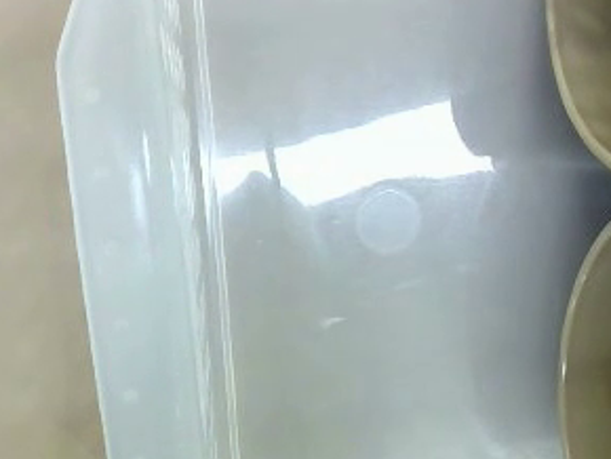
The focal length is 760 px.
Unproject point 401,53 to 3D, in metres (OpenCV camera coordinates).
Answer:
(0.023, -0.041, 0.175)

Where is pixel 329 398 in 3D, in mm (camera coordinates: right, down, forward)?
(7, 42, 187)

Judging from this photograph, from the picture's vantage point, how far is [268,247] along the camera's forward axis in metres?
0.178

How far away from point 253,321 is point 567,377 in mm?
76

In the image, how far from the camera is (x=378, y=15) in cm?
17.3

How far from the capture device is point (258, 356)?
0.599ft

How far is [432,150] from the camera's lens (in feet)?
0.591

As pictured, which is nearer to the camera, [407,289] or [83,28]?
[83,28]

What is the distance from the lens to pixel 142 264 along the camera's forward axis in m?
0.096

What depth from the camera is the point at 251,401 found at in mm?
184

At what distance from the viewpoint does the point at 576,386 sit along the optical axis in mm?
171

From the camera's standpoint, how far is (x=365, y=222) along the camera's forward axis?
0.181 m

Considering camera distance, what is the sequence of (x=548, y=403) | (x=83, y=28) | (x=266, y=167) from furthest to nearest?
1. (x=548, y=403)
2. (x=266, y=167)
3. (x=83, y=28)

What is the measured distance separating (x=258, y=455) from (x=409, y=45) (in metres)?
0.107

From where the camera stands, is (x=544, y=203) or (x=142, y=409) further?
(x=544, y=203)

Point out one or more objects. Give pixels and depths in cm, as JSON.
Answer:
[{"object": "basket", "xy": [140, 253], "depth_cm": 9.6}]

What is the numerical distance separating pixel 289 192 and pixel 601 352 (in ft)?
0.274
